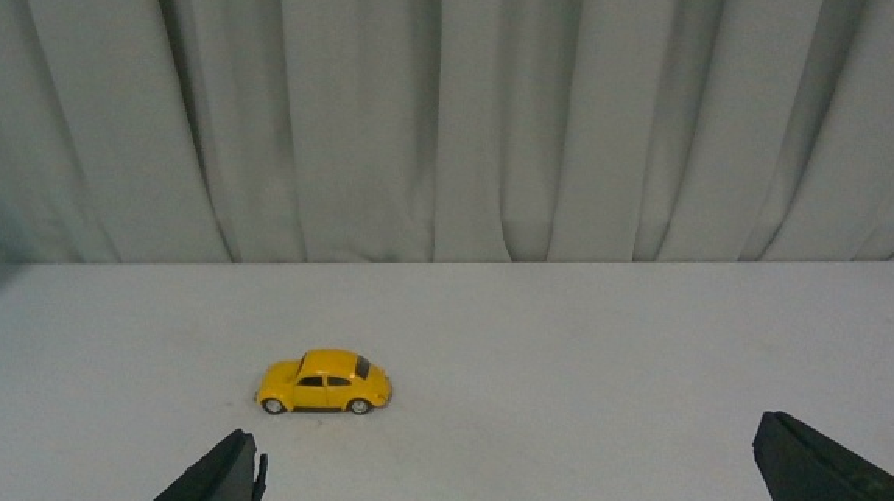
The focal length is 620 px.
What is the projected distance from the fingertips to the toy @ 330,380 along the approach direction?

287 millimeters ahead.

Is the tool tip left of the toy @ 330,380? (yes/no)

no

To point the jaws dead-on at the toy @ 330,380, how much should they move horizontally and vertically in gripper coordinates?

It's 82 millimeters left and 213 millimeters down.

